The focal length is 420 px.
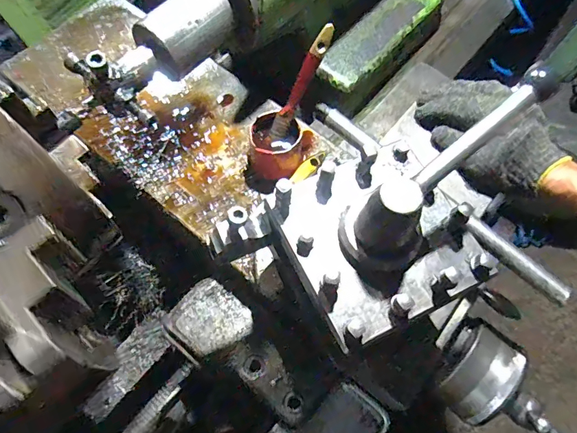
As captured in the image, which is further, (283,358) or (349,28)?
(349,28)

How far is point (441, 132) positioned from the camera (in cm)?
48.0

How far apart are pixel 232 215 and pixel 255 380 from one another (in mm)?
244

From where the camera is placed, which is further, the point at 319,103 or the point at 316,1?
the point at 319,103

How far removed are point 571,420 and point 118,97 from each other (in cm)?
147.8

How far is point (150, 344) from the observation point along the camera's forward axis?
639 millimetres

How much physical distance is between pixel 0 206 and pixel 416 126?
418mm

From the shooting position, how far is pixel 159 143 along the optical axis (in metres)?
0.551

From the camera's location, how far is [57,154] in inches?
15.28

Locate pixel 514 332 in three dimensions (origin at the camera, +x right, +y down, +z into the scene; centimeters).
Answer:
(70.6, 36.2, 132.0)

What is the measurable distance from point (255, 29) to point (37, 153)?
0.893 feet

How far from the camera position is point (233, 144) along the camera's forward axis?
0.553 metres

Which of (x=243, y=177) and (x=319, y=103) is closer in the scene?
(x=243, y=177)

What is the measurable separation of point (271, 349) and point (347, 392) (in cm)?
10.0

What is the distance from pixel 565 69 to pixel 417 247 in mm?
1048

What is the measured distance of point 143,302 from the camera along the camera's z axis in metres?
0.624

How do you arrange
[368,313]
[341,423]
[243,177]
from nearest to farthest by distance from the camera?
[368,313], [341,423], [243,177]

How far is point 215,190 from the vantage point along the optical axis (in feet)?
1.731

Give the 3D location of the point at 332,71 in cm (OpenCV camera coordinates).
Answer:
(6.6, -21.6, 62.6)

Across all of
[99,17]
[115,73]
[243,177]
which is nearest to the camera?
[115,73]

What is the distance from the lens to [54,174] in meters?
0.310

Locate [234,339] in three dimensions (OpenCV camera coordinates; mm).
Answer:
(-64, 146, 498)

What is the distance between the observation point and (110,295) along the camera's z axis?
0.606 m
